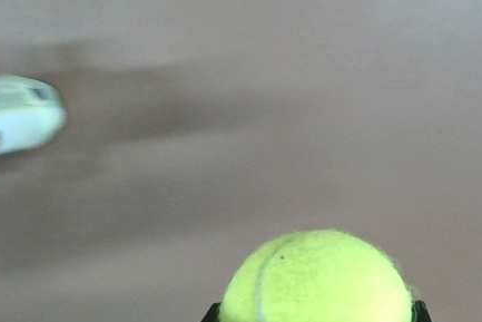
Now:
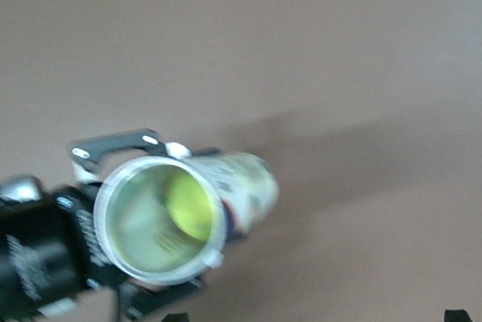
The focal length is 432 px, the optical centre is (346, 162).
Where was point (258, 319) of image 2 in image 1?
[45, 237]
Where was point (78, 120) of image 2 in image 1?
out of view
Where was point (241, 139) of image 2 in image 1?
[30, 60]
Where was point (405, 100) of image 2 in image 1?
[203, 49]
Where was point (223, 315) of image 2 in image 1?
[9, 230]
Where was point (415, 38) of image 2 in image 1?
out of view
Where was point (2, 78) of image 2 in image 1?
out of view
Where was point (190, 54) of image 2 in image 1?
out of view
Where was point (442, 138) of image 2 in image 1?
[236, 93]
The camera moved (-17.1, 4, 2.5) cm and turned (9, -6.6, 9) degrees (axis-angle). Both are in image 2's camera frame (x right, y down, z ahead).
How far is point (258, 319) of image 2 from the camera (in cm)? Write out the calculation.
Same point in image 1: (45, 237)
Lens distortion: small
Without the rotation = (45, 237) rotated by (-9, 6.6, -9) degrees = (121, 344)
Disparity in x = 121 - 258 = -137 px
Pixels from centre = 121 - 346 = -225 px
Depth = (focal length * move right - pixels from centre * move ahead) / disparity = (432 * (-17.1) - (-225) * 2.5) / (-137) = (-7387.2 - (-562.5)) / (-137) = -6824.7 / (-137) = 49.8 cm
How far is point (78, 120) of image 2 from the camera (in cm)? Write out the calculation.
Same point in image 1: out of view, so can't triangulate
Estimated depth ≈ 47.5 cm
